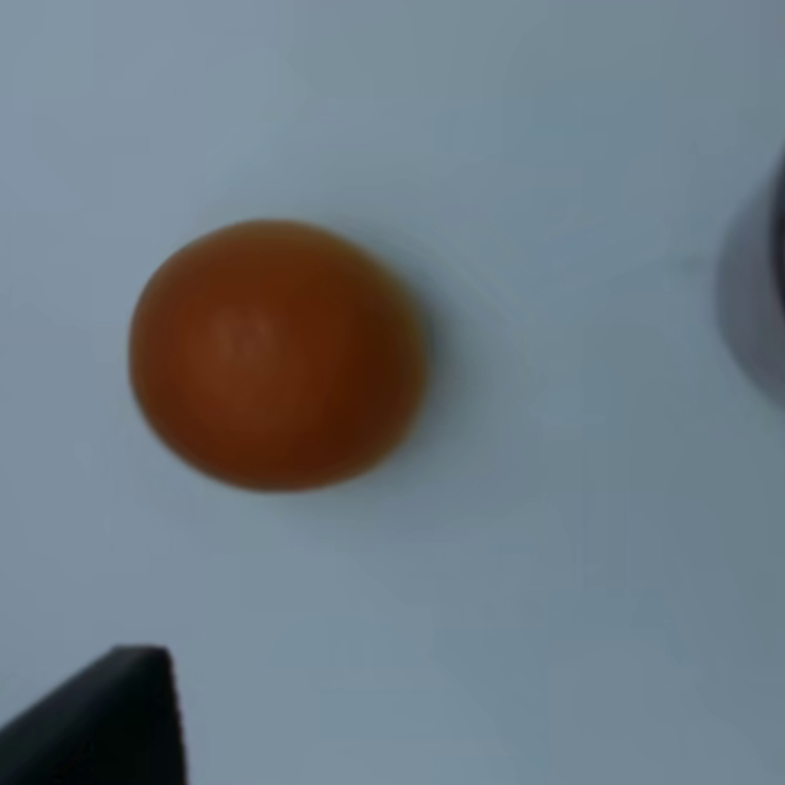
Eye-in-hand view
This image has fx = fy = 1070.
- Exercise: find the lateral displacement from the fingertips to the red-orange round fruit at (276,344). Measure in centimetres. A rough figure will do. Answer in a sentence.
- In the left-right direction, the red-orange round fruit at (276,344) is displaced from the claw by 6 centimetres to the left.
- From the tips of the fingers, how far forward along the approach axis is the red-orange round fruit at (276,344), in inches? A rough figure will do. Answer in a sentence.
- Only counting the approach direction, the red-orange round fruit at (276,344) is forward of the fingertip plane by 4 inches.
